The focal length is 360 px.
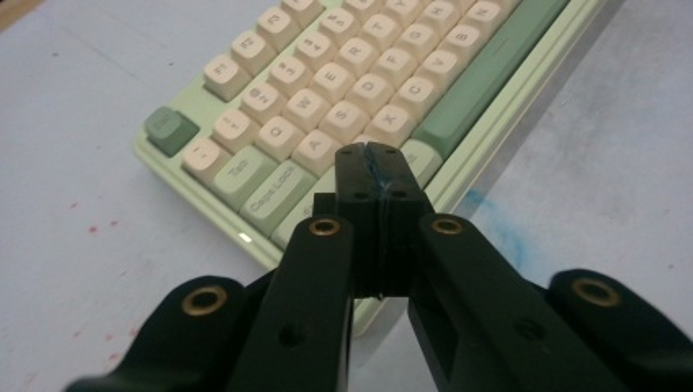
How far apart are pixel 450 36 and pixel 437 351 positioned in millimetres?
147

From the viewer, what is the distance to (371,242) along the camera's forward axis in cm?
8.9

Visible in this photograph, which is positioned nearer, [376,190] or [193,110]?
[376,190]

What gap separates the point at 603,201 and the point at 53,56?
1.205ft

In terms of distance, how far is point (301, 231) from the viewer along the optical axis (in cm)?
7.8

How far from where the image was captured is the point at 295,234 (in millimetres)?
77

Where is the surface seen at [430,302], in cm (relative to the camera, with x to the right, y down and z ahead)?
(1.9, 2.4, 7.9)

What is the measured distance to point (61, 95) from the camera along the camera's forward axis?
0.801 ft

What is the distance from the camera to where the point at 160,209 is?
0.189 m

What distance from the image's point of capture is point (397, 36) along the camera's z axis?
6.95 inches

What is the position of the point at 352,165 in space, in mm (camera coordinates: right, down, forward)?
(2, -9, 105)

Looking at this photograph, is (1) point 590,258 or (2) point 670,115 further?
(2) point 670,115

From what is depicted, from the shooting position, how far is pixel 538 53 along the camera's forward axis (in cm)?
16.5

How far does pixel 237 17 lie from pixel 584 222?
246mm

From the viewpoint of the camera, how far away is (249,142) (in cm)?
16.2

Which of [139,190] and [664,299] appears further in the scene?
[139,190]

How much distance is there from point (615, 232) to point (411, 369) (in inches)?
3.98

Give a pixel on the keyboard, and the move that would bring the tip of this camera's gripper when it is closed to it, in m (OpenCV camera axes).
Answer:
[327, 90], offset (-0.014, -0.045, 0.057)
